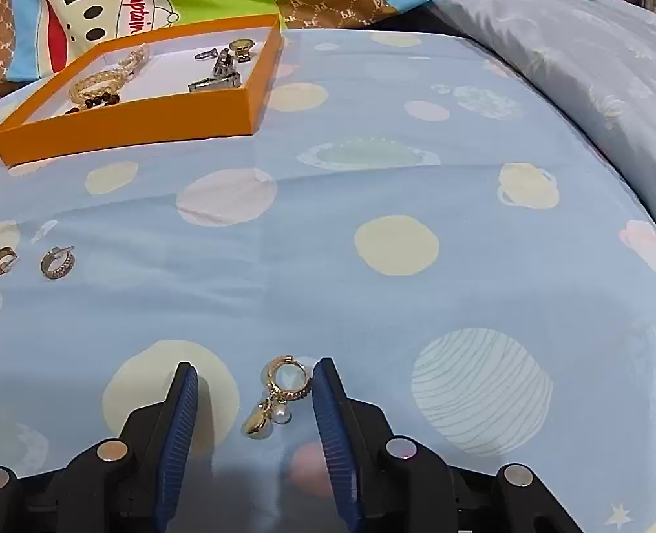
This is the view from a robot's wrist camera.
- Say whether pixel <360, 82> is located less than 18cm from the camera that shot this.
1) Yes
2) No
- 2
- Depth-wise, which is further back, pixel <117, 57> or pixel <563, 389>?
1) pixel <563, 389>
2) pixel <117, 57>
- 2
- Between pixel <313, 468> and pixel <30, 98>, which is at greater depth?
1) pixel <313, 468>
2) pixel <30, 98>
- 2
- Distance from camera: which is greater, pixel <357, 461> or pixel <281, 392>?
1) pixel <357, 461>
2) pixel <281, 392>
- 2
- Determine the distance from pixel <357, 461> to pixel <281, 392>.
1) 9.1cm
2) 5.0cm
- 2
